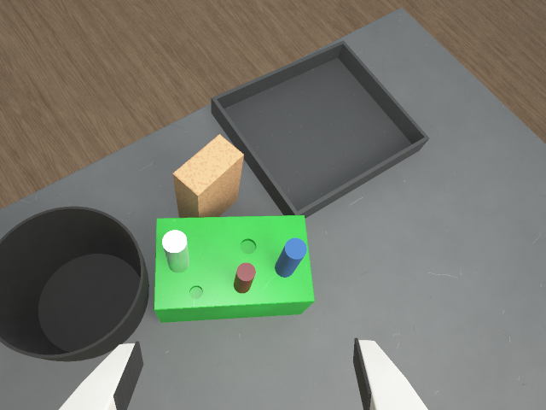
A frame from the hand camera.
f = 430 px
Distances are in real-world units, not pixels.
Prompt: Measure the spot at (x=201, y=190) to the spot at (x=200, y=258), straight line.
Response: 5 centimeters

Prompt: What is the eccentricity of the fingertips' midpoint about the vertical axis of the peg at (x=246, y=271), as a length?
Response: 7 centimeters

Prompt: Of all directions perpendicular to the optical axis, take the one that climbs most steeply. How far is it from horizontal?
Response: 26 deg

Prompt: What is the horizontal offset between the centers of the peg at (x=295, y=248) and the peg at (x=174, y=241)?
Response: 8 centimeters

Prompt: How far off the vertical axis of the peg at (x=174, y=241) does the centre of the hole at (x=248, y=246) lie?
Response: 5 centimeters

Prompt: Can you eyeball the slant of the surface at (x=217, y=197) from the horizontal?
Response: 90 deg

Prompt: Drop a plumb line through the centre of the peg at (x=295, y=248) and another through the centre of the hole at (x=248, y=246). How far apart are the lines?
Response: 3 centimeters

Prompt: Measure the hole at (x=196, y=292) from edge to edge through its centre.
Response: 1 centimeter

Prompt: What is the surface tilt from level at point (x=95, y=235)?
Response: 84 deg

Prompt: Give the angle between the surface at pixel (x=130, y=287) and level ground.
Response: 0 deg

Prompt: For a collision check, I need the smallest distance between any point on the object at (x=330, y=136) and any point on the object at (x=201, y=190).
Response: 3 centimeters

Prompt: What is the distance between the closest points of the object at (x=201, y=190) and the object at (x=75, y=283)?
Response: 5 centimeters

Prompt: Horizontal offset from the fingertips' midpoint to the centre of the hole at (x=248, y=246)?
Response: 10 centimeters

